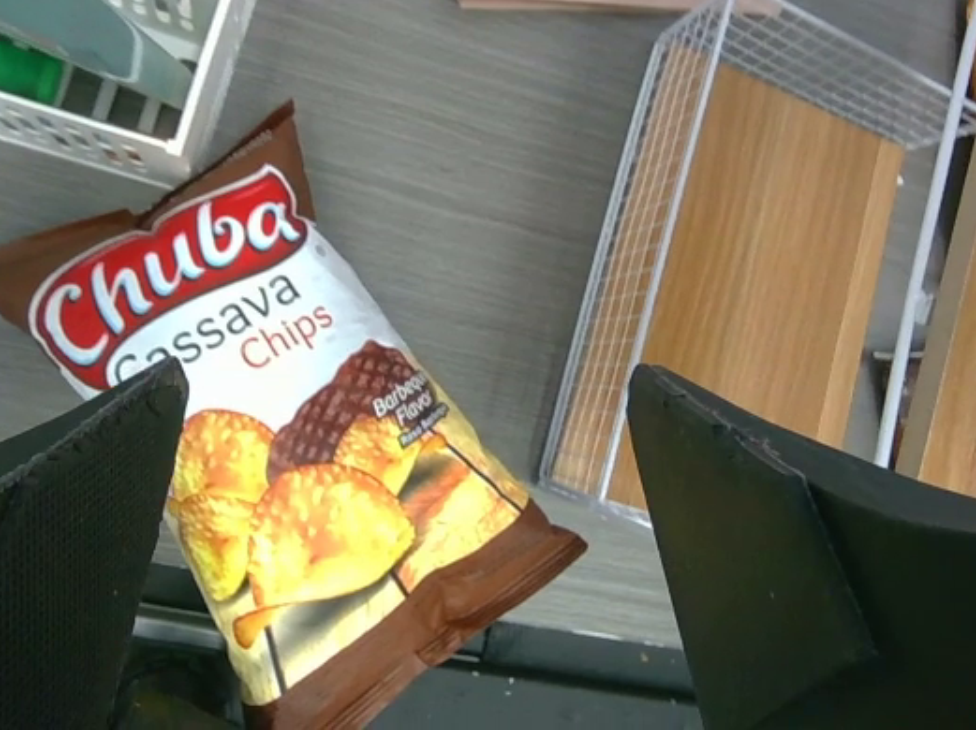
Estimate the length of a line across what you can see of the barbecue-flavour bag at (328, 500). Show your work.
Actual size ≈ 24.7 cm
Edge pixels: (139, 216), (436, 662)
Apparent size = √((436 - 139)² + (662 - 216)²) = 536 px
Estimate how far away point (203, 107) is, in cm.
33.6
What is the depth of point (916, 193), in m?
0.52
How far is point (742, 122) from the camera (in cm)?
47.7
